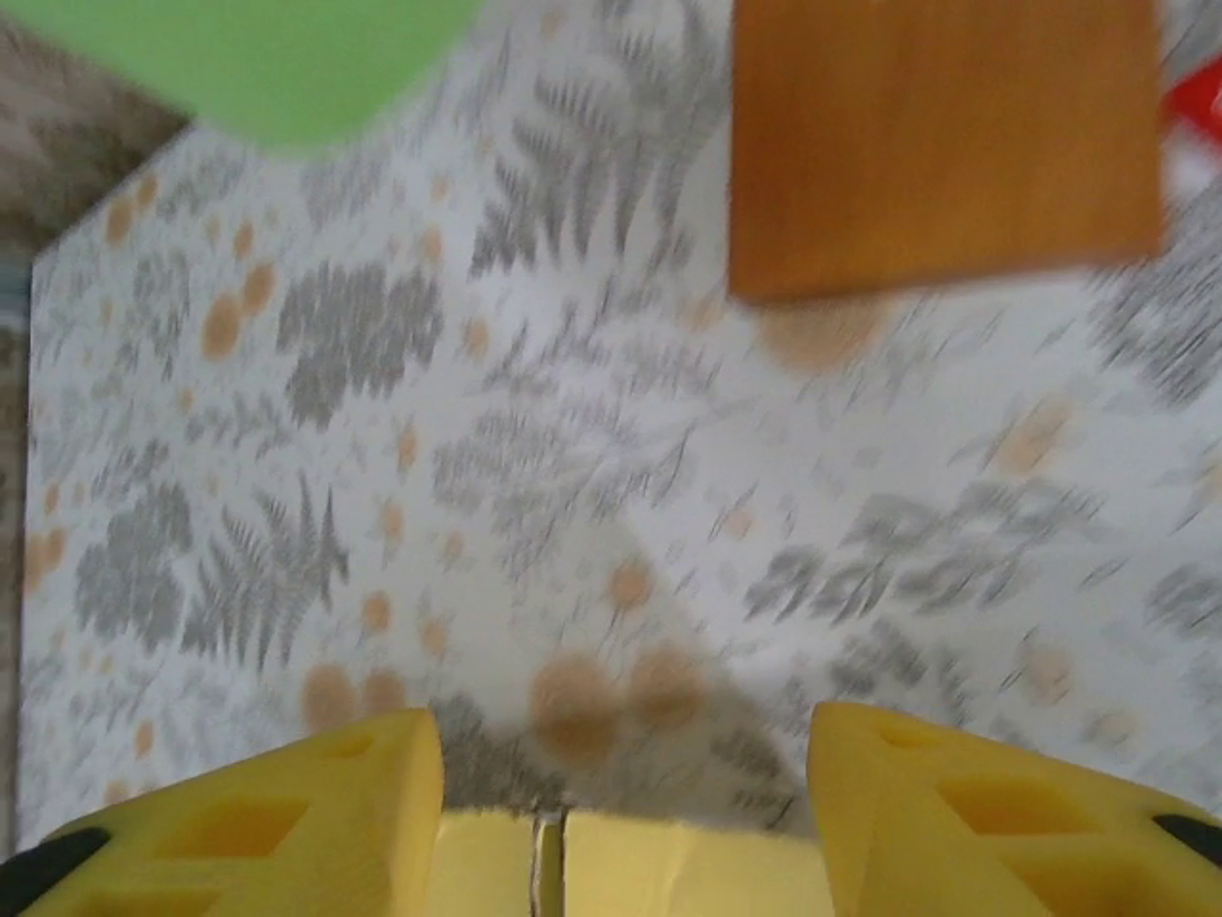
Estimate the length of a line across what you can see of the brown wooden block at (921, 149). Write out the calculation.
Real span: about 11.9 cm
Opposite edges: (734, 149), (1158, 149)
Apparent span = 1158 - 734 = 424 px
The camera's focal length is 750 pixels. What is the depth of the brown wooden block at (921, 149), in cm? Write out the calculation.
Depth = focal length * real span / apparent span = 750 * 11.9 / 424 = 21.0 cm
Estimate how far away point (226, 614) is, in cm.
41.4
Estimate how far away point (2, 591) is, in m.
0.589
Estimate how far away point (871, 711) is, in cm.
8.7
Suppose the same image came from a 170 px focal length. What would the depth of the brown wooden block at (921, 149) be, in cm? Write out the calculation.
Depth = focal length * real span / apparent span = 170 * 11.9 / 424 = 4.8 cm
